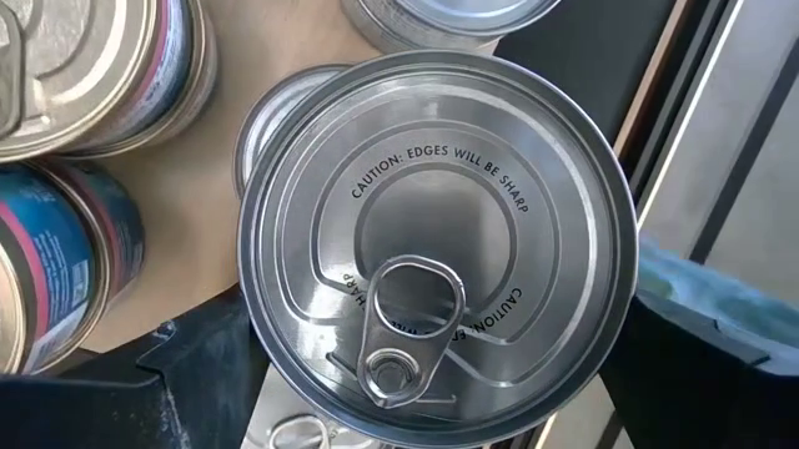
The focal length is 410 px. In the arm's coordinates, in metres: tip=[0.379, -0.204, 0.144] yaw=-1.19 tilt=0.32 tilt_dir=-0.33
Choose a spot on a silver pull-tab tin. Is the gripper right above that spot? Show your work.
Silver pull-tab tin: pixel (401, 356)
Where the gripper would land: (436, 293)
Offset right in the picture ≈ -0.016 m
Offset up in the picture ≈ -0.005 m
Picture right, in the arm's axes = (cos(yaw), sin(yaw)) = (cos(-1.19), sin(-1.19)) = (0.372, -0.928)
Picture up, in the arm's axes = (-sin(yaw), cos(yaw)) = (0.928, 0.372)
Move = offset right * picture right + offset up * picture up = -0.016 * (0.372, -0.928) + (-0.005) * (0.928, 0.372) = (-0.011, 0.013) m
New position = tip + move = (0.379, -0.204) + (-0.011, 0.013) = (0.368, -0.191) m
Length of the move = sqrt((-0.011)^2 + 0.013^2) = 0.017 m
Lined up (within 0.02 m)? 0.017 < 0.02, so yes
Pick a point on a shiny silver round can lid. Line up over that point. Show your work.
Shiny silver round can lid: pixel (437, 207)
Where the gripper would land: (436, 293)
Offset right in the picture ≈ -0.006 m
Offset up in the picture ≈ 0.024 m
Picture right, in the arm's axes = (cos(yaw), sin(yaw)) = (cos(-1.19), sin(-1.19)) = (0.372, -0.928)
Picture up, in the arm's axes = (-sin(yaw), cos(yaw)) = (0.928, 0.372)
Move = offset right * picture right + offset up * picture up = -0.006 * (0.372, -0.928) + 0.024 * (0.928, 0.372) = (0.020, 0.014) m
New position = tip + move = (0.379, -0.204) + (0.020, 0.014) = (0.399, -0.190) m
Length of the move = sqrt(0.020^2 + 0.014^2) = 0.024 m
Lined up to begin with (within 0.02 m)? 0.024 >= 0.02, so no
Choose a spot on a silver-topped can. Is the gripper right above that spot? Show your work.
Silver-topped can: pixel (403, 25)
Where the gripper would land: (436, 293)
Offset right in the picture ≈ 0.003 m
Offset up in the picture ≈ 0.087 m
Picture right, in the arm's axes = (cos(yaw), sin(yaw)) = (cos(-1.19), sin(-1.19)) = (0.372, -0.928)
Picture up, in the arm's axes = (-sin(yaw), cos(yaw)) = (0.928, 0.372)
Move = offset right * picture right + offset up * picture up = 0.003 * (0.372, -0.928) + 0.087 * (0.928, 0.372) = (0.082, 0.030) m
New position = tip + move = (0.379, -0.204) + (0.082, 0.030) = (0.461, -0.174) m
Length of the move = sqrt(0.082^2 + 0.030^2) = 0.087 m
Lined up (within 0.02 m)? 0.087 >= 0.02, so no
